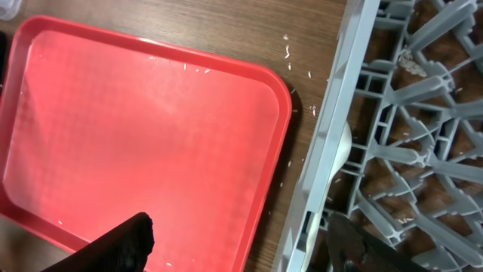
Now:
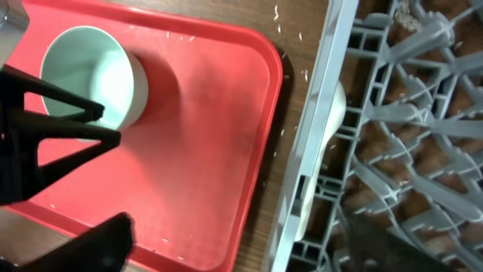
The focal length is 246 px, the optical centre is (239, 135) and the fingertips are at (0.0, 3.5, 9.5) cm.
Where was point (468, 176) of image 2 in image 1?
[471, 218]
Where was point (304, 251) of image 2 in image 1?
out of view
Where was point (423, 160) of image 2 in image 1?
[426, 199]
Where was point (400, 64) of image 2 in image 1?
[403, 106]
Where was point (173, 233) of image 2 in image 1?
[176, 257]
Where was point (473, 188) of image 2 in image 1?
[477, 230]
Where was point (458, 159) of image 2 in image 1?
[461, 199]
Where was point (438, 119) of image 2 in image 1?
[440, 160]
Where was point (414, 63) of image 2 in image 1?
[417, 106]
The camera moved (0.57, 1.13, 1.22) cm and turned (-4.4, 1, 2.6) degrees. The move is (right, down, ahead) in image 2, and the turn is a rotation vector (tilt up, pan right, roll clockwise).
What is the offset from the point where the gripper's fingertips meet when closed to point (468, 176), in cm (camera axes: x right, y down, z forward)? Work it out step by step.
In image 1: (471, 218)
Lens distortion: small
Without the rotation = (471, 218) rotated by (4.4, -1, -2.6) degrees = (461, 186)
Disparity in y = 186 − 176 = 10 px
Pixels from centre = 186 − 135 = 51 px
Depth = (focal length × move down − pixels from centre × move ahead) ÷ disparity = (246 × 1.13 − 51 × 1.22) ÷ 10 = (277.98 − 62.22) ÷ 10 = 215.76 ÷ 10 = 21.6 cm
Right of the camera ≈ 20.4 cm
Down from the camera ≈ 3.7 cm
From the fingertips = (right, down, depth) − fingertips = (20.4, 3.7, 21.6) − (0.0, 3.5, 9.5) = (20.4, 0.2, 12.1) cm
Is that point where the fingertips would close? no
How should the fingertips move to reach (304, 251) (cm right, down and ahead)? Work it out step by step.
In image 1: out of view, so can't triangulate
Depth ≈ 25.2 cm
Right of the camera ≈ 6.8 cm
Down from the camera ≈ 12.0 cm
From the fingertips = (right, down, depth) − fingertips = (6.8, 12.0, 25.2) − (0.0, 3.5, 9.5) = (6.8, 8.5, 15.7) cm
Is that point where the fingertips would close? no
